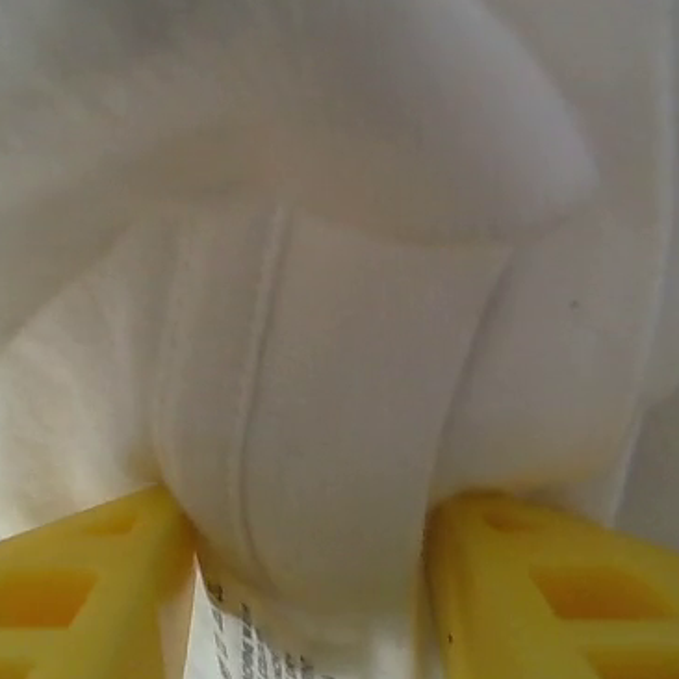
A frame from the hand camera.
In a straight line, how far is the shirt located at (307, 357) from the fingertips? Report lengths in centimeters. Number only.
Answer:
2.7
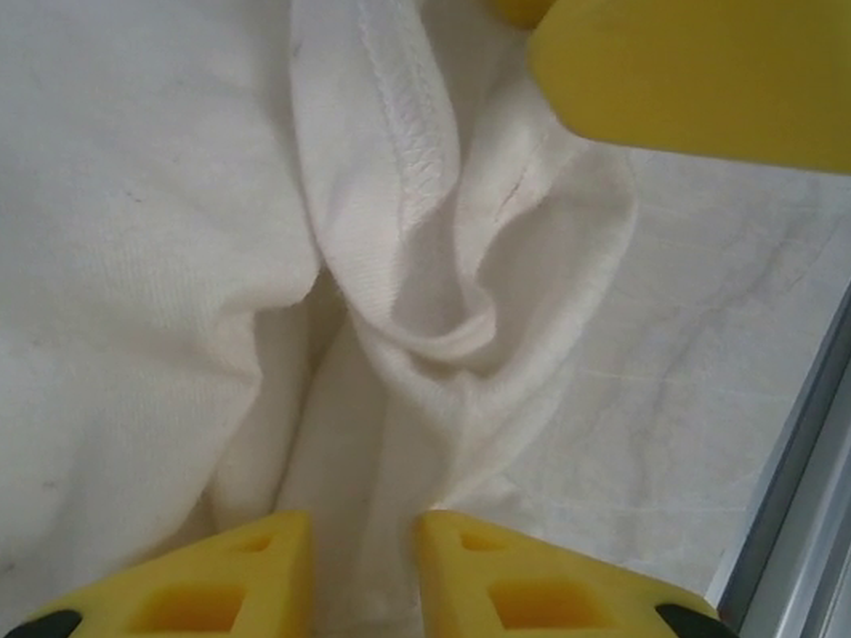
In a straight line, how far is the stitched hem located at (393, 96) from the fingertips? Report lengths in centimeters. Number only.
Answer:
6.4
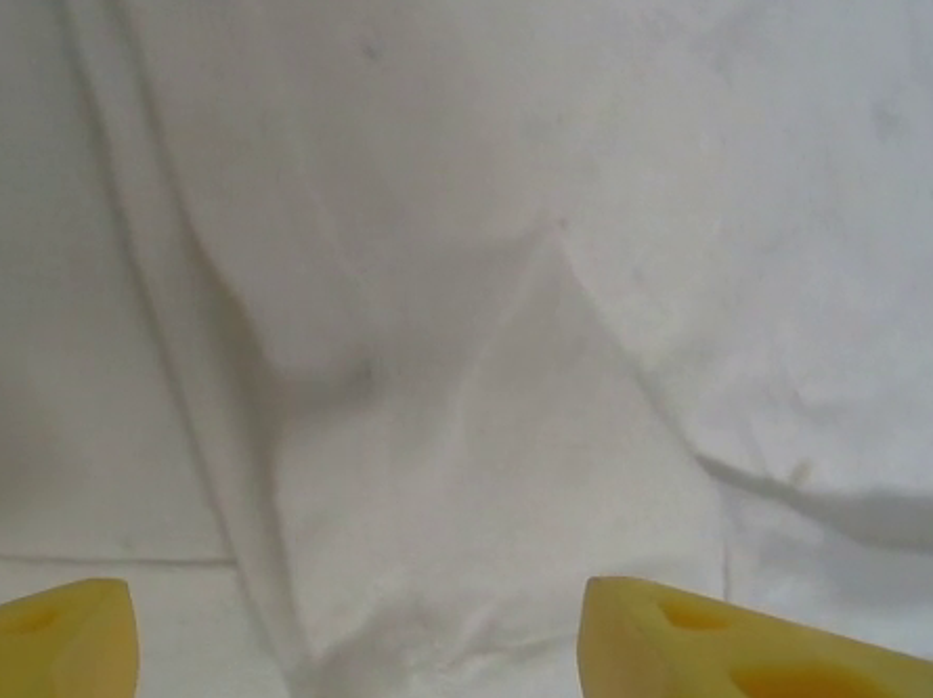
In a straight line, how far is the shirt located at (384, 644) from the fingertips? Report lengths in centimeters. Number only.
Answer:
5.1
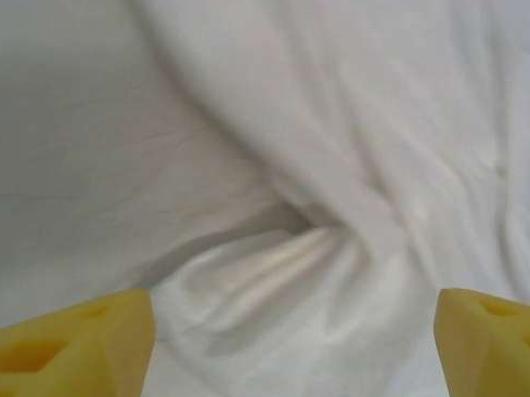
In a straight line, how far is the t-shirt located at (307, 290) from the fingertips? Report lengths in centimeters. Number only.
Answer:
12.4
